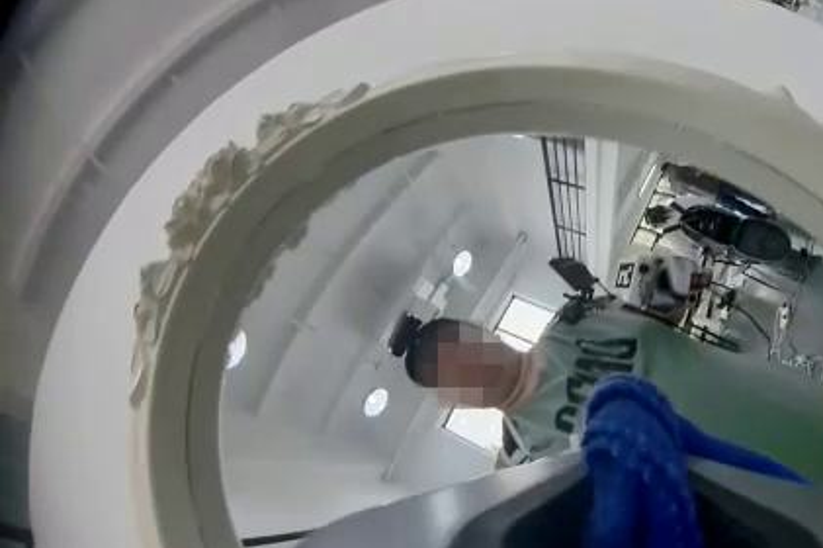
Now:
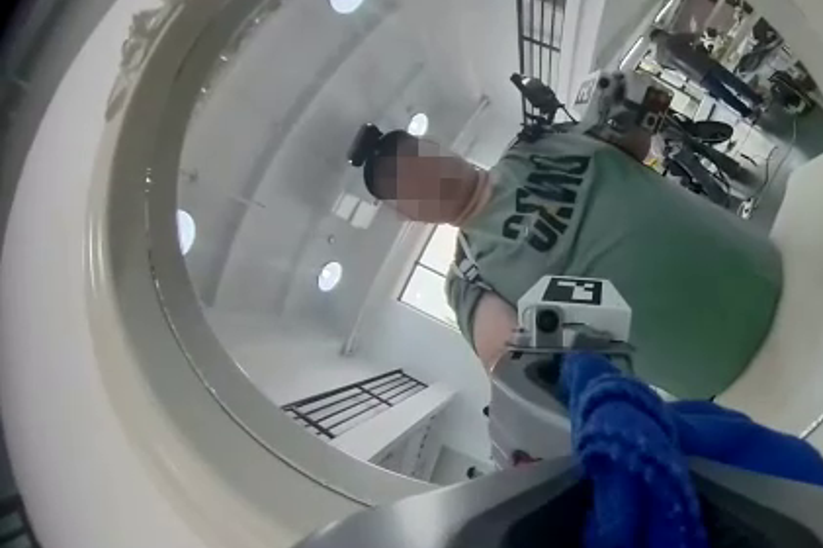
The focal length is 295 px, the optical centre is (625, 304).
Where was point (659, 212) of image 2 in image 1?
[713, 390]
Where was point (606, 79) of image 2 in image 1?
[646, 264]
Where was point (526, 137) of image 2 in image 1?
[567, 319]
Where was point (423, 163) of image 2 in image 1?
[464, 349]
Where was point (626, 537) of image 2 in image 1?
on the gripper
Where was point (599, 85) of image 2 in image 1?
[639, 270]
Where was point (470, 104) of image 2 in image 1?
[509, 239]
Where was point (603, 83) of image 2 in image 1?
[642, 268]
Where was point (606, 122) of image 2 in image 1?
[649, 304]
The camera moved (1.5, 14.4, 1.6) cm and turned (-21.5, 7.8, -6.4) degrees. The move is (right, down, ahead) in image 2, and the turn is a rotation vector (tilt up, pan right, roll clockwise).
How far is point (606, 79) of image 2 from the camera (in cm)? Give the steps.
In image 1: (646, 264)
Lens distortion: too large to triangulate
Depth by eye ≈ 48.5 cm
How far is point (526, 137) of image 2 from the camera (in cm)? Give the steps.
In image 1: (567, 319)
Lens distortion: too large to triangulate
Depth by eye ≈ 61.7 cm
